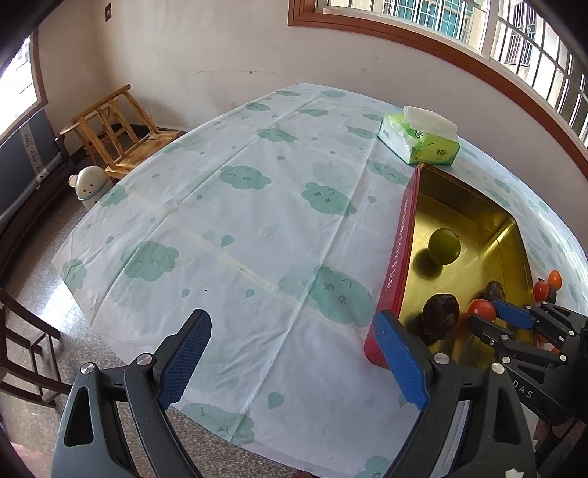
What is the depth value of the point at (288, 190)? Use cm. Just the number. 25
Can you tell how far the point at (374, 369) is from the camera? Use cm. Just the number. 15
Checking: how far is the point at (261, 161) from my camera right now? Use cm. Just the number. 29
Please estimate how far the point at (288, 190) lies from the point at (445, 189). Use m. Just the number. 0.21
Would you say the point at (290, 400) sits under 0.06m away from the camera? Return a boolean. false
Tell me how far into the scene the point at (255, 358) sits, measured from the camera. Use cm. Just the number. 15
